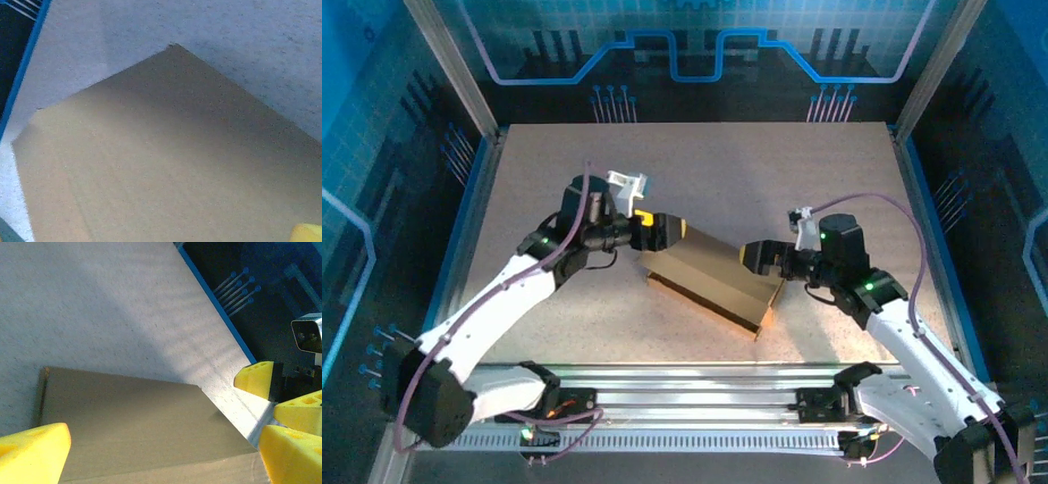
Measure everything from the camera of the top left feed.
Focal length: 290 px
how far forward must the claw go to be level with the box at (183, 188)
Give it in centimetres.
Roughly 8.5 centimetres.
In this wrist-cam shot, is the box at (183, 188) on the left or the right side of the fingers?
Hmm, right.
